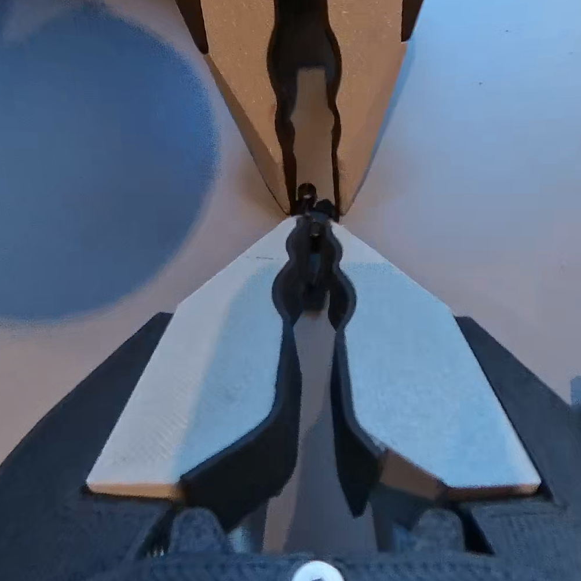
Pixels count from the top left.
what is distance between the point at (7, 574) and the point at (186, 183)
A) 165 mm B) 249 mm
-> A
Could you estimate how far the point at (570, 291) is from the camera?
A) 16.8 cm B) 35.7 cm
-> A
